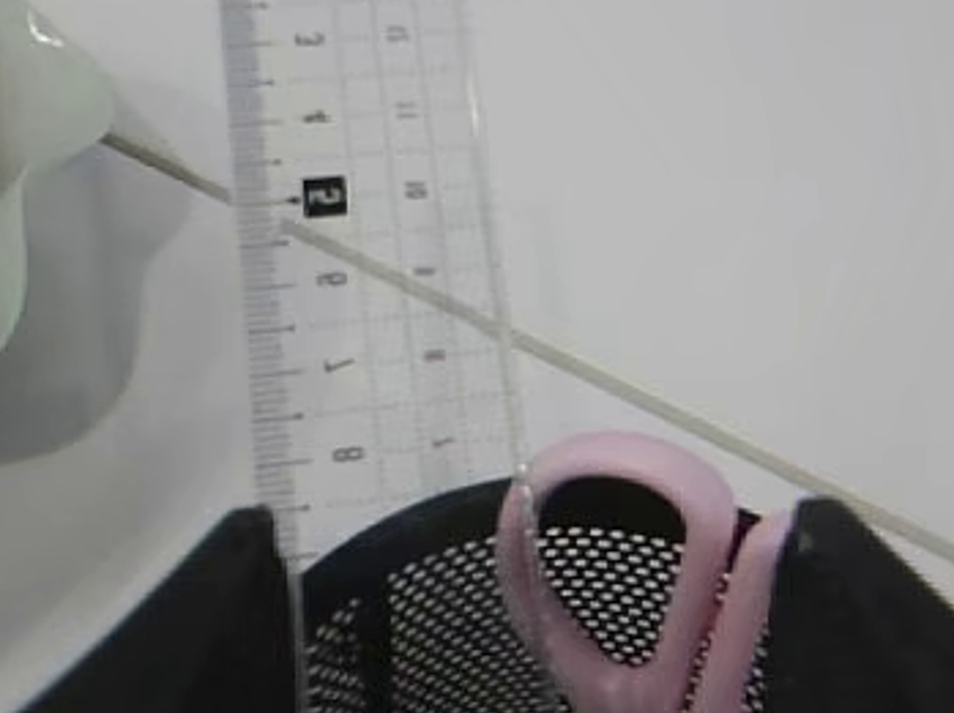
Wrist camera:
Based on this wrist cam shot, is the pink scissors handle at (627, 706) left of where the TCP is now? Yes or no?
No.
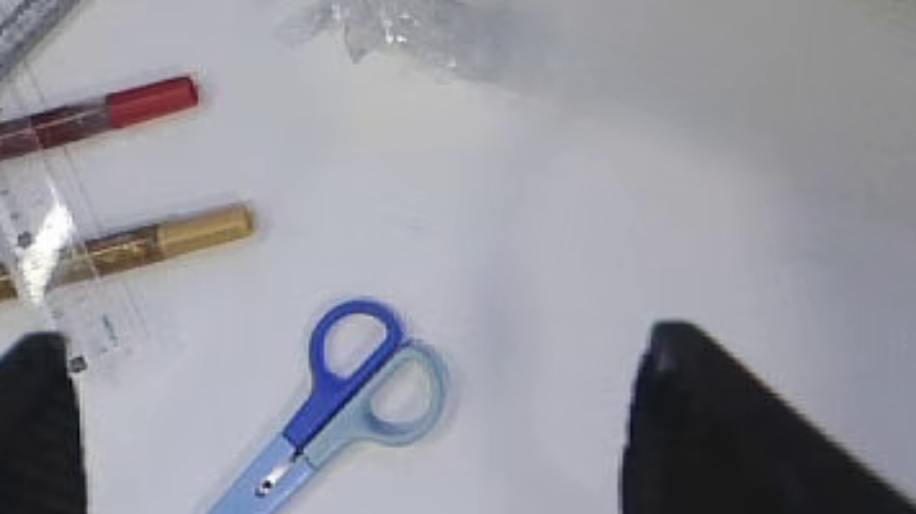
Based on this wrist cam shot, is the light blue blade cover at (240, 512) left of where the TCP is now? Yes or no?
Yes.
